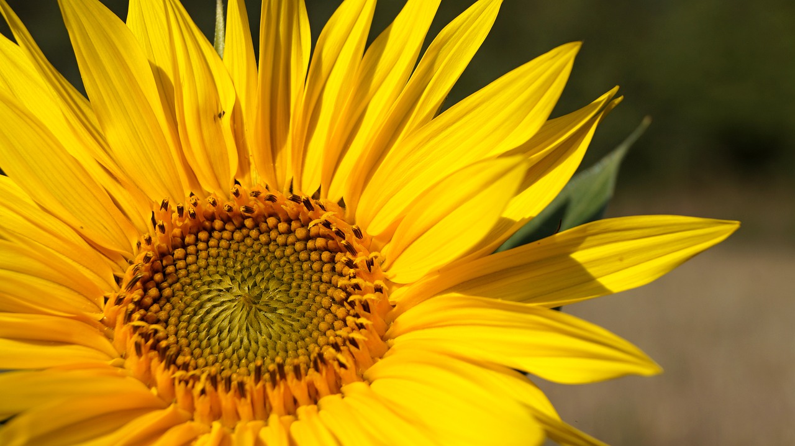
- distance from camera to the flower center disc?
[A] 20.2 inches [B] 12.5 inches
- [B]
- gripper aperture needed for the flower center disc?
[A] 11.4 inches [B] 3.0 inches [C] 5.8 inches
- [B]
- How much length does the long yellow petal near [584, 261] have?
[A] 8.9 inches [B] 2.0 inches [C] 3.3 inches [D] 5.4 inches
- [C]
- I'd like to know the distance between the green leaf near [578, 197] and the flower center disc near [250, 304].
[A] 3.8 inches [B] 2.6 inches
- [A]
